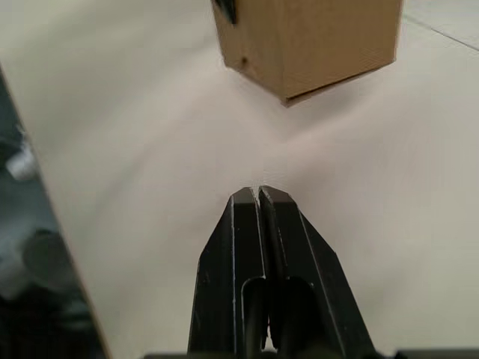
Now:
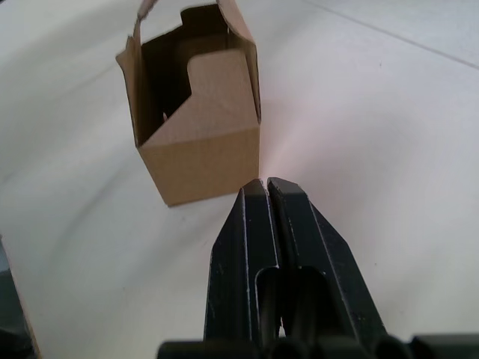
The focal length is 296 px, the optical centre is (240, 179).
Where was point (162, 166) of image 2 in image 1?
moved
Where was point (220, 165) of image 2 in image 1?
moved
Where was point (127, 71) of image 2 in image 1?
moved
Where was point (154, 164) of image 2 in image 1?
moved
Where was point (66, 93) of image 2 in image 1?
[110, 65]
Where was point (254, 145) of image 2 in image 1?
moved
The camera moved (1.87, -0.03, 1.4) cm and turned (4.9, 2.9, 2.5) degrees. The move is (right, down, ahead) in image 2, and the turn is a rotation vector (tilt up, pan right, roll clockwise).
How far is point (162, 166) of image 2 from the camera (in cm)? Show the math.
In image 1: it moved, so can't triangulate
Estimated depth ≈ 15.6 cm
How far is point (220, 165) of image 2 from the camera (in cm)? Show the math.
In image 1: it moved, so can't triangulate
Estimated depth ≈ 16.4 cm
